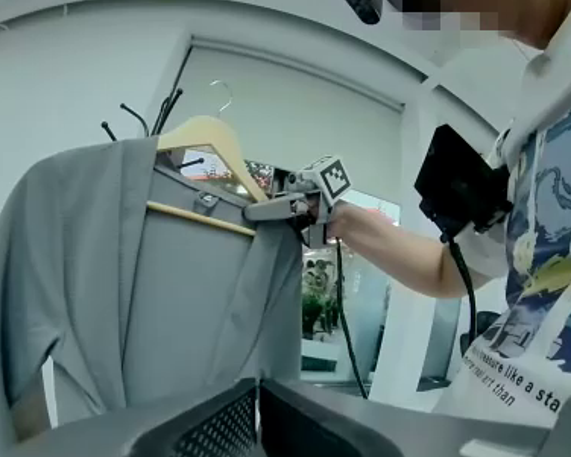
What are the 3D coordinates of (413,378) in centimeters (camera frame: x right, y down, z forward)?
(82.3, 88.6, 114.6)

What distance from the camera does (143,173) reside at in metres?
0.285

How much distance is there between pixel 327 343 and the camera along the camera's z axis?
1.398 m

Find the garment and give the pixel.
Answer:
(138, 296)

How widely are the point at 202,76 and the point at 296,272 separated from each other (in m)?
1.438

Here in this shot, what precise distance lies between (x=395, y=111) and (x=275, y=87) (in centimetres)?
90.4

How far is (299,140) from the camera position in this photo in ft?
4.392

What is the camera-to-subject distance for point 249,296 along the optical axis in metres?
0.344

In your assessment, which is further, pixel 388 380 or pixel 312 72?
pixel 312 72

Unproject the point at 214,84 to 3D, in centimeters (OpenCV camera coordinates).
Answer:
(-40.2, -89.2, 128.1)

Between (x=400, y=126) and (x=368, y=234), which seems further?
(x=400, y=126)

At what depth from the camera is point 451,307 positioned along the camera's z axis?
5.711ft

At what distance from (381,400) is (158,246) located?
1.536 meters

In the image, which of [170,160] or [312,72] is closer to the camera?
[170,160]

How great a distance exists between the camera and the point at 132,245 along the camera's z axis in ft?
0.863

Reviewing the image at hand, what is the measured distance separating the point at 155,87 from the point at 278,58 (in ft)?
2.692

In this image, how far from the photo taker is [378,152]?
1.495 meters

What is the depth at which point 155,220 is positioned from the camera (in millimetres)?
298
